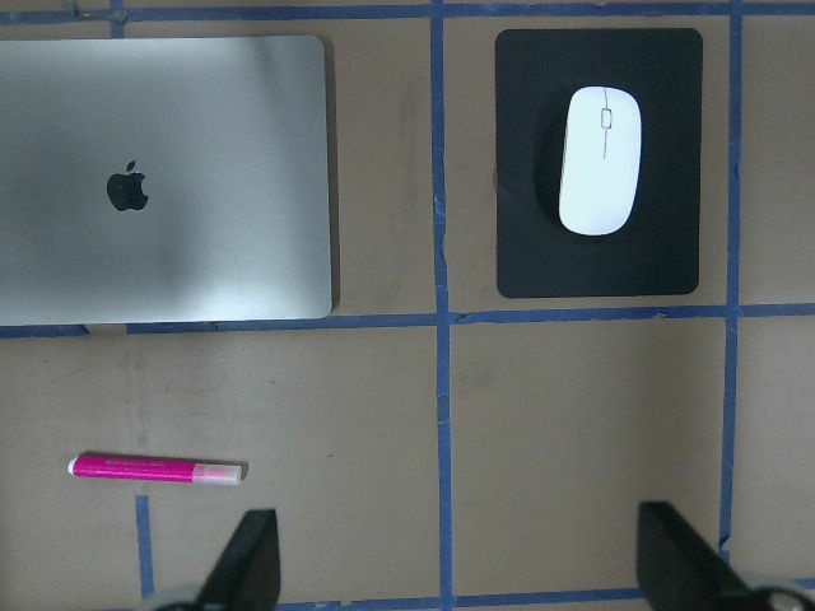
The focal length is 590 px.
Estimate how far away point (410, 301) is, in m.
0.476
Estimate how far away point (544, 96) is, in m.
0.464
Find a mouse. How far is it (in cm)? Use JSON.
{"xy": [601, 161], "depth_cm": 44.7}
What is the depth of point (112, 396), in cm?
47.4
